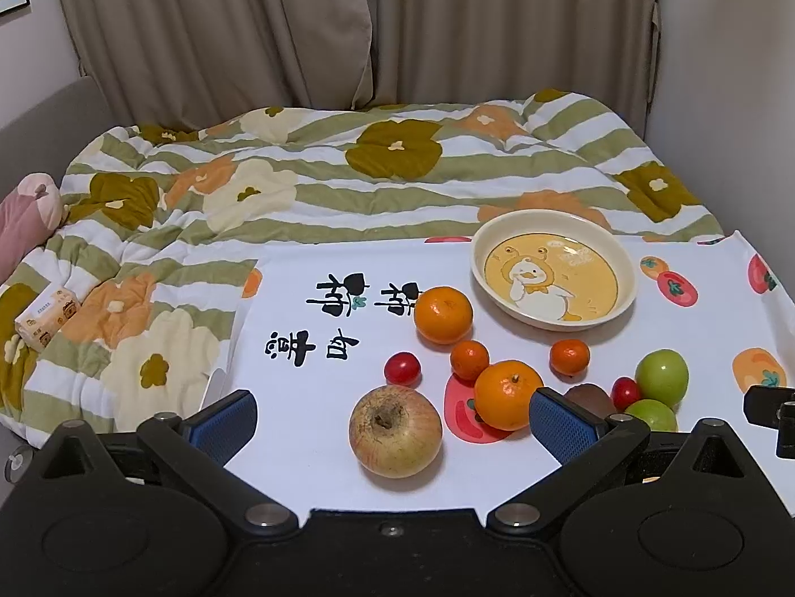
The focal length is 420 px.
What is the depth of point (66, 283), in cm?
77.1
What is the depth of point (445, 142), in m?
1.019
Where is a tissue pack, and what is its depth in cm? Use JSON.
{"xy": [47, 314], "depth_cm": 66.5}
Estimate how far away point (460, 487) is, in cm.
31.8
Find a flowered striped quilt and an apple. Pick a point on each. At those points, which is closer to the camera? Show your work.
Flowered striped quilt: at (297, 186), depth ≈ 99.0 cm
Apple: at (395, 431), depth ≈ 29.9 cm
Comparison: 29.9 < 99.0
Closer: apple
